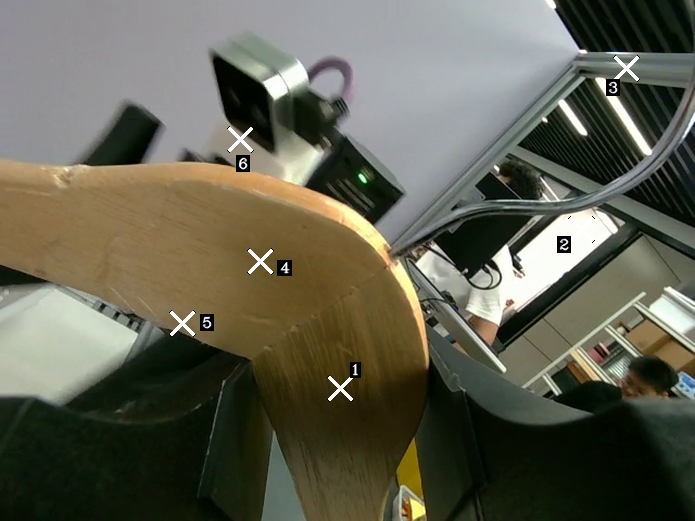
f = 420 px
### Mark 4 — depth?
0.092 m

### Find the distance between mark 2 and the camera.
4.687 m

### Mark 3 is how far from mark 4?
0.774 m

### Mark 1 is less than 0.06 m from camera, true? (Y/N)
N

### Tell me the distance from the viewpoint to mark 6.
0.216 m

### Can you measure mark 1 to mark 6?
0.157 m

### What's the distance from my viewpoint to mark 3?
0.647 m

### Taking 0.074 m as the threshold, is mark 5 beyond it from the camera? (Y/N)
Y

